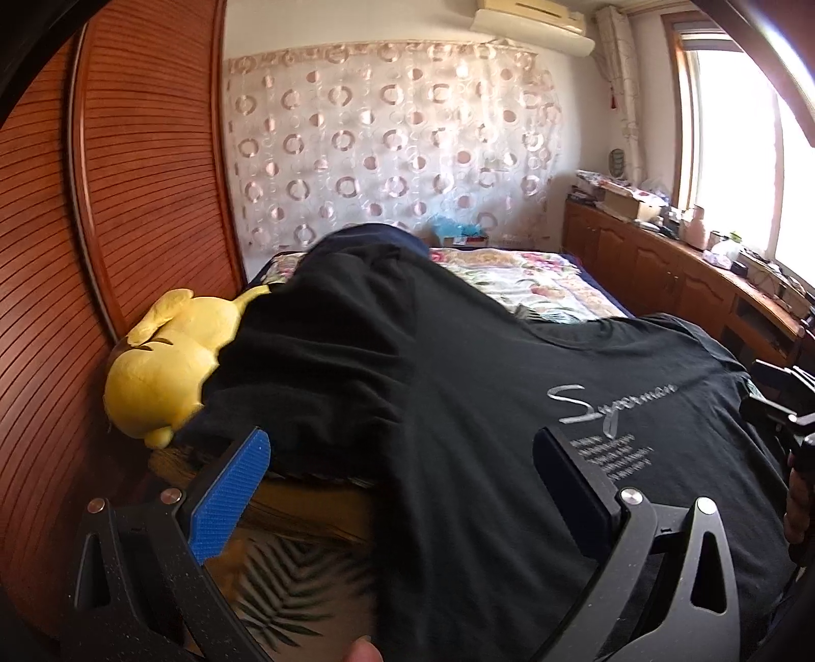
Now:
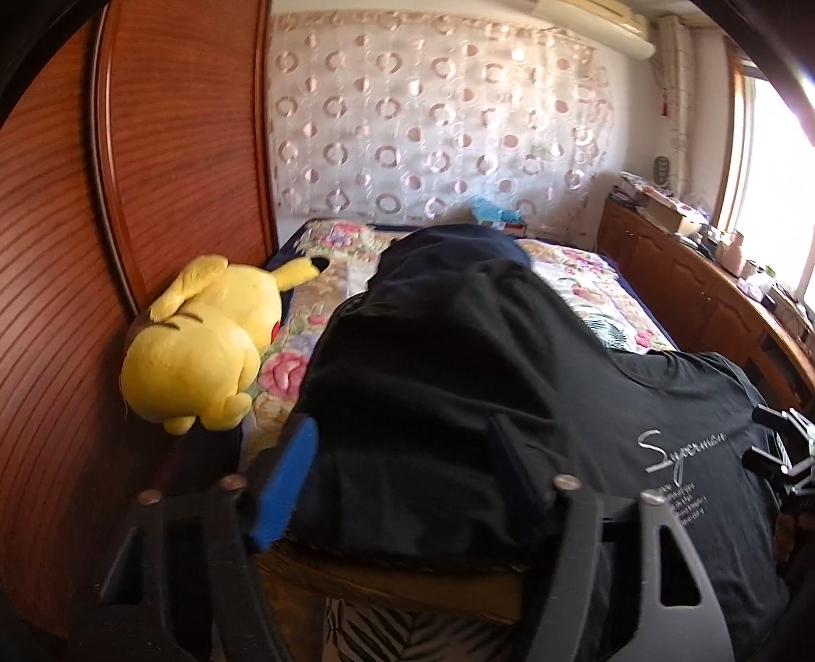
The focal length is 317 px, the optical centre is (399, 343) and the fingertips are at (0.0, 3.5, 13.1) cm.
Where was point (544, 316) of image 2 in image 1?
[417, 285]
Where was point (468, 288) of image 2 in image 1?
[327, 263]
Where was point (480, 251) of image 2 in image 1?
[361, 241]
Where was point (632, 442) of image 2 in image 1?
[538, 394]
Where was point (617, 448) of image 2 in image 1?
[513, 397]
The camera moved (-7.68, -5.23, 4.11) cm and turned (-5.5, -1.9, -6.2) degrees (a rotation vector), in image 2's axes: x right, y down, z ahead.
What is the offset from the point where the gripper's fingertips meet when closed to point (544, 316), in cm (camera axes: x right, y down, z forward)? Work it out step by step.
In image 1: (417, 285)
Lens distortion: too large to triangulate
Depth ≈ 20.1 cm
Right of the camera ≈ 10.0 cm
Down from the camera ≈ -1.8 cm
Offset = (right, down, depth) − fingertips = (10.0, -1.8, 20.1) − (0.0, 3.5, 13.1) = (10.0, -5.3, 7.0) cm
Between the fingers? no
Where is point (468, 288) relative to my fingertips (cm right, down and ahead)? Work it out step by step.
In image 1: (327, 263)
Lens distortion: small
Corrected for the turn = (327, 263) rotated by (5.5, 1.9, 6.2) degrees = (347, 223)
Shift in x = 347 − 468 = -121 px
Pixels from centre = 347 − 399 = -52 px
Depth = (focal length × move right − pixels from centre × move ahead) / shift = (317 × (-7.68) − (-52) × 4.11) / (-121) = (-2434.56 − (-213.72)) / (-121) = -2220.84 / (-121) = 18.4 cm
Right of the camera ≈ 4.1 cm
Down from the camera ≈ -3.3 cm
Offset = (right, down, depth) − fingertips = (4.1, -3.3, 18.4) − (0.0, 3.5, 13.1) = (4.1, -6.8, 5.3) cm
Between the fingers? no
